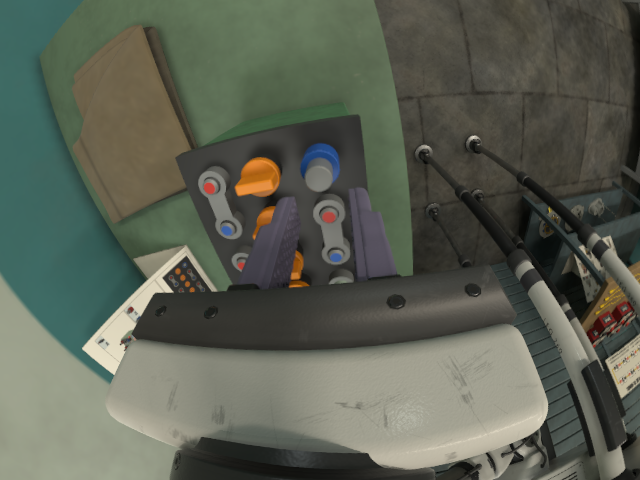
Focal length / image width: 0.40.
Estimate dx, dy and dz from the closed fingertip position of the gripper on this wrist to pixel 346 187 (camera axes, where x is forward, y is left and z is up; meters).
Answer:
(0.045, -0.019, 0.021)

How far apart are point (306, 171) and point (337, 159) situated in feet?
0.091

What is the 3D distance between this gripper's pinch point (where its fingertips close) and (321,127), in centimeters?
6.3

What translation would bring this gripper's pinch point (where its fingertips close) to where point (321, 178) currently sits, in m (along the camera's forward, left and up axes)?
(0.001, 0.001, 0.018)

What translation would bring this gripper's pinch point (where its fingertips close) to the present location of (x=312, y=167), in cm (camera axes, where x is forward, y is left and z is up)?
(-0.2, 0.7, 2.4)

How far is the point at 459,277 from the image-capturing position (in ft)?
0.197

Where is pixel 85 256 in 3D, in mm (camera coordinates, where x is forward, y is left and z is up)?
(376, 500, -35)

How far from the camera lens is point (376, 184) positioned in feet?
1.230

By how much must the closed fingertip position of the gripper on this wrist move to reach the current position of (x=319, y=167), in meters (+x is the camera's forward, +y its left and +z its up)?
(-0.003, 0.003, 0.024)

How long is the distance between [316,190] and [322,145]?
0.126 ft

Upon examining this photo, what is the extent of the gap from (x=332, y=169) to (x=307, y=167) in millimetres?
17

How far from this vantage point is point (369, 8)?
22.2 cm

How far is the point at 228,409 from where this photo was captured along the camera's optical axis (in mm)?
41

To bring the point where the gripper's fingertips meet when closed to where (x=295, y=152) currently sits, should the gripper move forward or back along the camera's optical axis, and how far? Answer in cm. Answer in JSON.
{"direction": "forward", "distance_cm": 3.0}

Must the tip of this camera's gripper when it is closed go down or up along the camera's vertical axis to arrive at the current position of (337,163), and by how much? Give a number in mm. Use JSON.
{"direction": "up", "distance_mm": 31}

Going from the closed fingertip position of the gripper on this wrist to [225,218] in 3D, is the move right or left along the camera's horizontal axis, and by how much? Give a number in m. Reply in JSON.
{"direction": "left", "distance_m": 0.083}

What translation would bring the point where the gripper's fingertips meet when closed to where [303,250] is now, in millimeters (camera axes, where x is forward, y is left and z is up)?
(84, 18, -30)

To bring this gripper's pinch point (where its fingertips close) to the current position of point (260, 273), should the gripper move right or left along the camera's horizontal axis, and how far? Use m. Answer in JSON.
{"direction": "left", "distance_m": 0.025}

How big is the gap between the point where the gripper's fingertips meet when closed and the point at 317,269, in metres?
0.110

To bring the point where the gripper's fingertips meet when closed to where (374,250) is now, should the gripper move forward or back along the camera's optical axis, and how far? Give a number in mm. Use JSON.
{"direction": "back", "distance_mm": 57}
